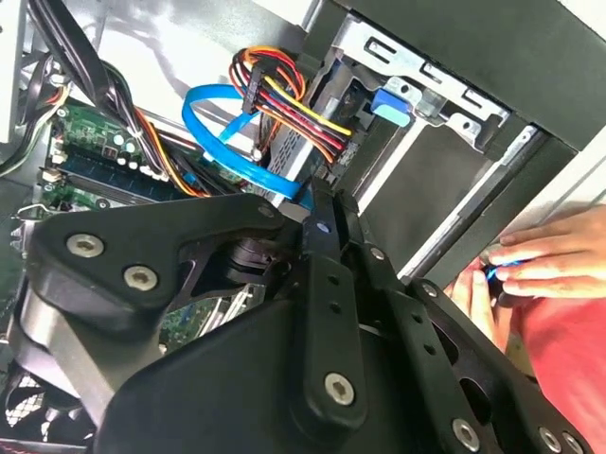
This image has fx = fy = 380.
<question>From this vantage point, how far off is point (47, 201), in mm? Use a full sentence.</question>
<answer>Point (47, 201) lies at roughly 321 mm from the camera.</answer>
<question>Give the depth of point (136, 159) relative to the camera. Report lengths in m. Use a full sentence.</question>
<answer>The range from the camera to point (136, 159) is 0.306 m.</answer>
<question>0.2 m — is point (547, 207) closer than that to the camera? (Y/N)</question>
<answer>N</answer>
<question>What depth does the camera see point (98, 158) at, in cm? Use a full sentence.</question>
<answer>The distance from the camera to point (98, 158) is 30.5 cm.</answer>
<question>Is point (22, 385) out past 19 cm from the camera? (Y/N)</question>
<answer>Y</answer>
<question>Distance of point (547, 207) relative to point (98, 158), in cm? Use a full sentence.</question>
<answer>The distance separating point (98, 158) and point (547, 207) is roughly 45.3 cm.</answer>
